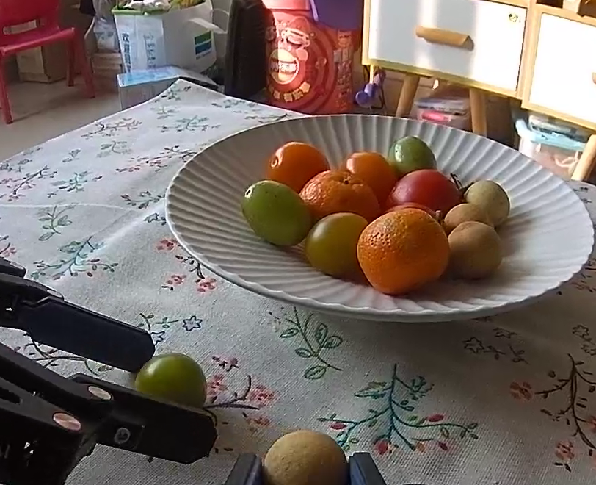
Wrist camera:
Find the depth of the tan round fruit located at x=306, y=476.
125 mm

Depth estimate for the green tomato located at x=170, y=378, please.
186 mm

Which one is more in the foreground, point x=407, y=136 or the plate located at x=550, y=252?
the plate located at x=550, y=252

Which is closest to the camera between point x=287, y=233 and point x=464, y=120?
point x=287, y=233

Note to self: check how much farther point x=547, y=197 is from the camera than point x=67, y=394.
159 mm

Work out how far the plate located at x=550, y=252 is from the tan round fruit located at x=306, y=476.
167 mm

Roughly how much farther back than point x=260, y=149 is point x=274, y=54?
1107 mm

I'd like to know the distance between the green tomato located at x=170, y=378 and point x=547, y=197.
216 mm

